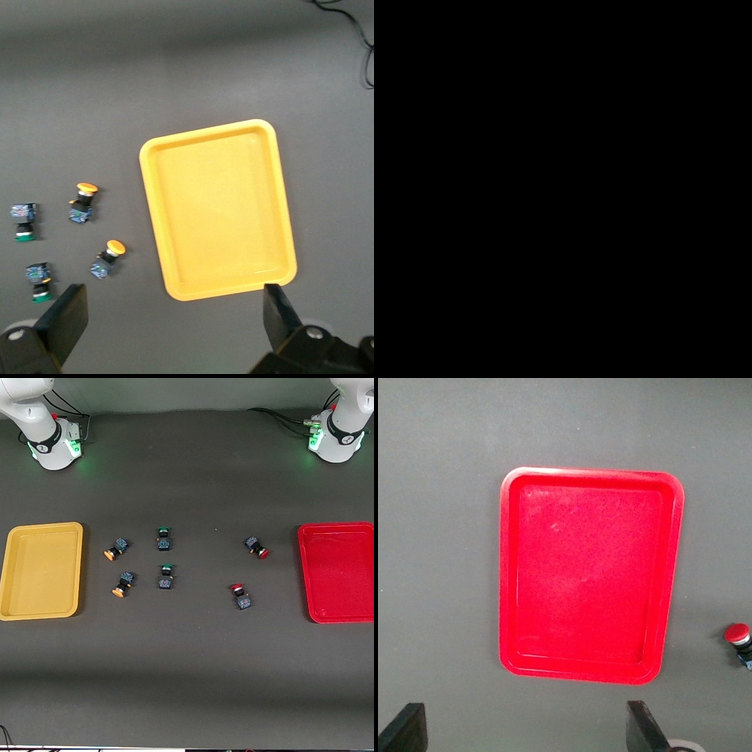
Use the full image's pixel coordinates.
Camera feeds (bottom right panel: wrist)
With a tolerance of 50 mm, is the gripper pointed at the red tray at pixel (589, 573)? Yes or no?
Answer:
No.
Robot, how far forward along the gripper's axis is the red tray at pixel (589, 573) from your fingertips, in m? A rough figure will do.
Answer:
Approx. 0.40 m.
